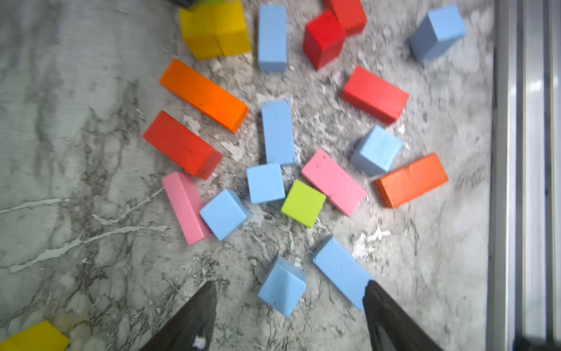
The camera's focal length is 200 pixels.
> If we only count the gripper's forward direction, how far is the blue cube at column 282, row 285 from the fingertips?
4.3 centimeters.
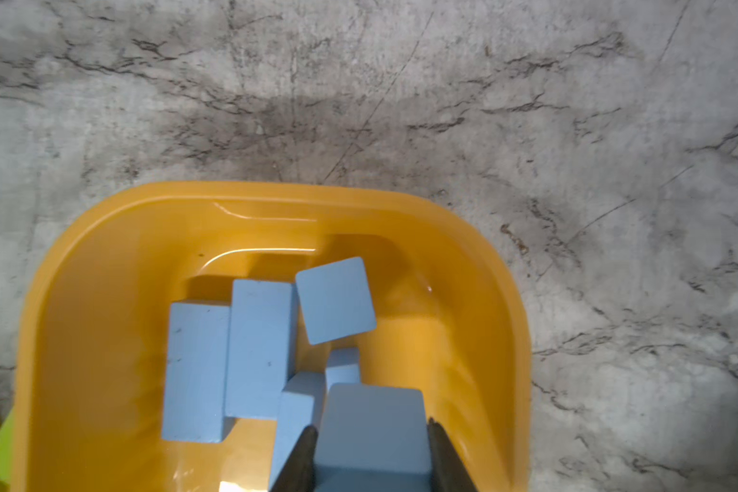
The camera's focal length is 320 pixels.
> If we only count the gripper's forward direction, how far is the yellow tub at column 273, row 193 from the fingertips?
3.9 centimeters.
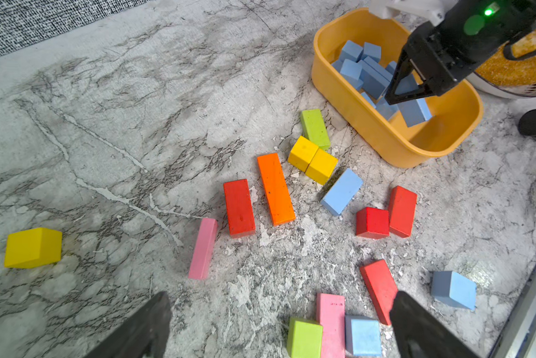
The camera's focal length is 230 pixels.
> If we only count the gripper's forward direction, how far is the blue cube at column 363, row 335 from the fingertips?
7.3 centimeters.
